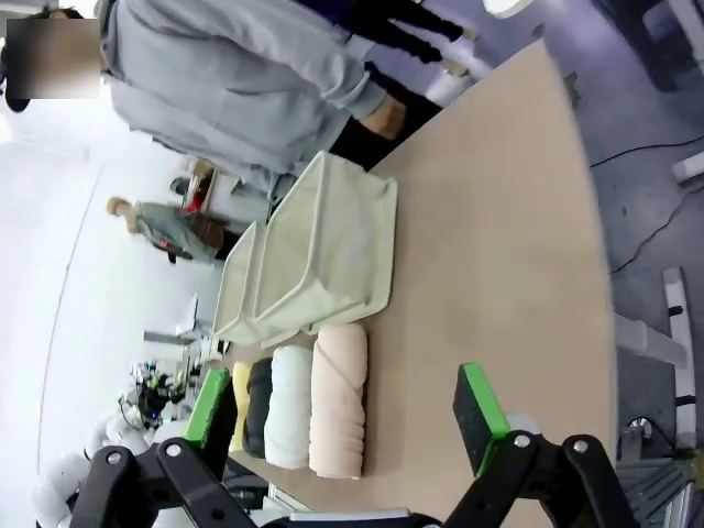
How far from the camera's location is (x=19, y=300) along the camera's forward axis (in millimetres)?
3730

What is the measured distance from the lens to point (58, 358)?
3.814m

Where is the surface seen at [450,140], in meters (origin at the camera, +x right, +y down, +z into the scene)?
(0.136, -0.185, 0.526)

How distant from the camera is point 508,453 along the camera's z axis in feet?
0.290

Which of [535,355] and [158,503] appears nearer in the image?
[158,503]

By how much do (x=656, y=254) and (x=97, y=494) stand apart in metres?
1.304

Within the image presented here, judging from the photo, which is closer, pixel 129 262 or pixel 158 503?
pixel 158 503

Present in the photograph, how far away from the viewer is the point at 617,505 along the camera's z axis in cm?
6.7

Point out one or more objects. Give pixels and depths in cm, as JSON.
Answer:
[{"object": "pink towel", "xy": [339, 402], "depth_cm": 51.4}]

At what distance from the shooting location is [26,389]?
338.7 cm

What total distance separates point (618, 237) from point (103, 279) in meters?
5.444

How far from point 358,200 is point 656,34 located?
1313 mm

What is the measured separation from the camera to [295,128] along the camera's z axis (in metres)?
0.745

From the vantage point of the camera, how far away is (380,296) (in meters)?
0.556

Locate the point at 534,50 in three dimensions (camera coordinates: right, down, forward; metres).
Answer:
(0.227, -0.279, 0.410)

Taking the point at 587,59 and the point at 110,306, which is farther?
the point at 110,306

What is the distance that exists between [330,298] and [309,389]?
8.31 inches

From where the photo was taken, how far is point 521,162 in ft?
1.316
